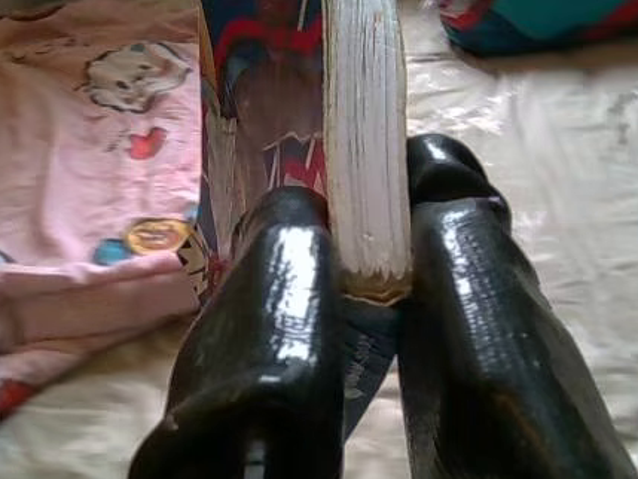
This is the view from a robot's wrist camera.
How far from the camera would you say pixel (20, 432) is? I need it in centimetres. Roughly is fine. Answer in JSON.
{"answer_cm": 51}
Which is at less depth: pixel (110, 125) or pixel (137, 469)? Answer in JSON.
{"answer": "pixel (137, 469)"}
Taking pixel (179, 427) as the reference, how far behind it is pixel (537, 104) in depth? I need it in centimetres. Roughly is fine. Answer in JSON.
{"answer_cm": 80}
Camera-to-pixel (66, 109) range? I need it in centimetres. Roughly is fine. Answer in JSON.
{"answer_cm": 92}
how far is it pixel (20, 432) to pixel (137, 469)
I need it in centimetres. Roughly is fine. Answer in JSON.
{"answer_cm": 52}
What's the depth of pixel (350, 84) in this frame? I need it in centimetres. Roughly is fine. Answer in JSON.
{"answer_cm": 8}
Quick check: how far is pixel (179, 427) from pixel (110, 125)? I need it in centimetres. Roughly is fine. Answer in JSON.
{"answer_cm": 88}
